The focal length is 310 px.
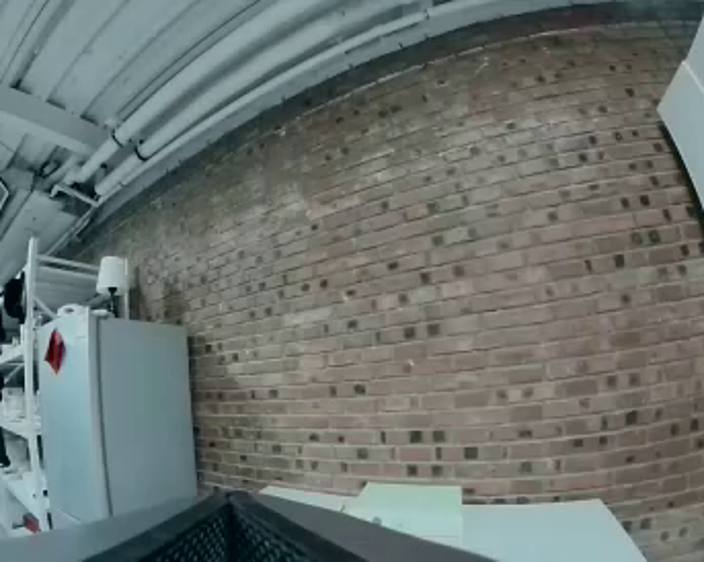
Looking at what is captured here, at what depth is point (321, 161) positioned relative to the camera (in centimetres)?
135.3

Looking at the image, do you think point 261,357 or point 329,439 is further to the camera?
point 261,357

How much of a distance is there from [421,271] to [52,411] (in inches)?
62.31

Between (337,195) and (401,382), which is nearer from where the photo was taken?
(401,382)

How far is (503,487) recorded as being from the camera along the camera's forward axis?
35.43 inches

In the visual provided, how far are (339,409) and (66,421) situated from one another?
1096 mm

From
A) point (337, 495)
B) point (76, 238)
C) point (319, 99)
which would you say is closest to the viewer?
point (337, 495)

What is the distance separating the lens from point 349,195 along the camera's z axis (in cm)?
127.7

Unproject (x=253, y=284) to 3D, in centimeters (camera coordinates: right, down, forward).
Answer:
(-42.8, 0.5, 134.1)

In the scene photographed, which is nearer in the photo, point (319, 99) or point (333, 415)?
point (333, 415)

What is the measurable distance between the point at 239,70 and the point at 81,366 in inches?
55.79

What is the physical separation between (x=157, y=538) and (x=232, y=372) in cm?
136.5

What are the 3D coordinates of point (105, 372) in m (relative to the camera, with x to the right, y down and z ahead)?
(-0.874, 0.309, 0.846)

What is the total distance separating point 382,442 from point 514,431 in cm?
43.6

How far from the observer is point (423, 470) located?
98.1cm

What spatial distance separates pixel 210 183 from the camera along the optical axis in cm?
155.3

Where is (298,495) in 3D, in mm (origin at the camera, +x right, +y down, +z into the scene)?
(-159, 833, 1033)

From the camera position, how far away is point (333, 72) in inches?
56.39

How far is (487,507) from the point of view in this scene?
0.882 metres

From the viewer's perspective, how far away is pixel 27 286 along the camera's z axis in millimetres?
963

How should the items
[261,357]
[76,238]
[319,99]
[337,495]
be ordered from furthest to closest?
[76,238] > [319,99] > [261,357] > [337,495]

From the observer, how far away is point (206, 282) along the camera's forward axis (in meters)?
1.432

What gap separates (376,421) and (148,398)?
2.996 feet
